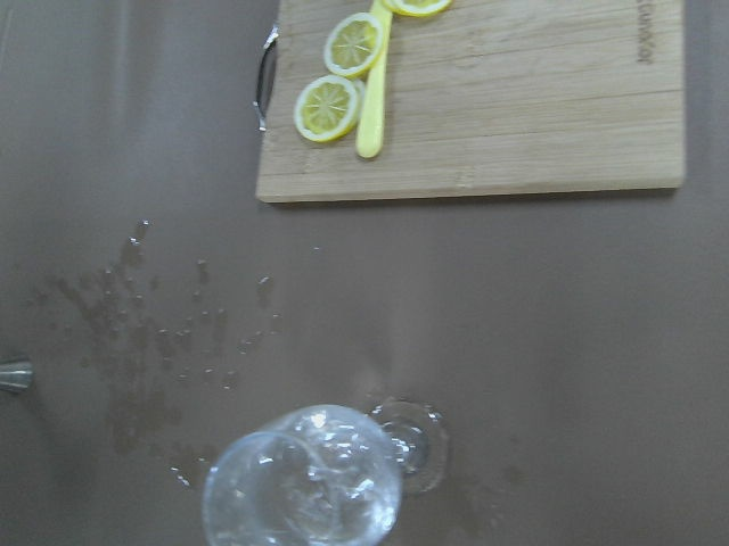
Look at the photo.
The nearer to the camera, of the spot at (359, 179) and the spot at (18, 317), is the spot at (359, 179).
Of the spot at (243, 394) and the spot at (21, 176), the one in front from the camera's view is the spot at (243, 394).
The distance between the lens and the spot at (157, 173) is 21.0 inches.
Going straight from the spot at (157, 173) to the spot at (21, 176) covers 8.0 inches.
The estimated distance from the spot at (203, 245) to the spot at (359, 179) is 6.7 inches.
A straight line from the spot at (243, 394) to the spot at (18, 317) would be 11.7 inches long.
